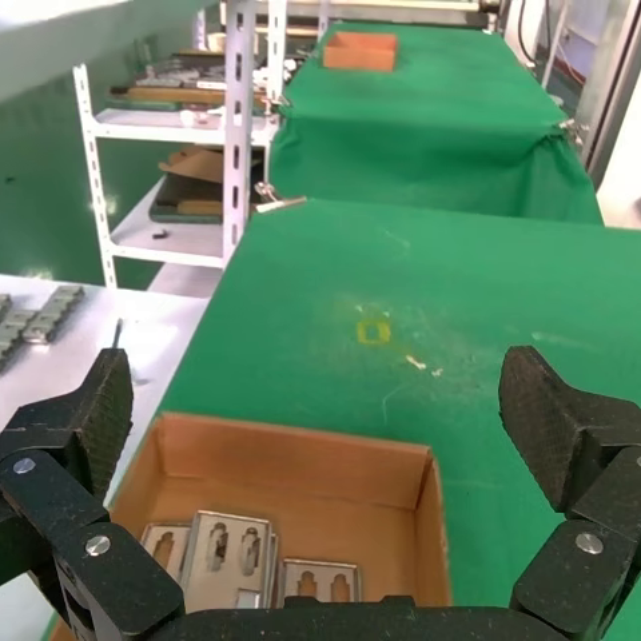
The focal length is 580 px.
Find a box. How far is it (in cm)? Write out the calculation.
Position in the image: (353, 50)
Edges: (325, 49), (395, 53)
Size in pixels = √((395 − 325)² + (53 − 49)²) = 70 px
Physical size ≈ 17.7 cm
Depth = focal length × physical size ÷ size in pixels = 580 × 17.7 ÷ 70 = 146.7 cm
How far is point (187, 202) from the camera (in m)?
1.818
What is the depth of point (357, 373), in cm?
49.7
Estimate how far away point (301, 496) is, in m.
0.394
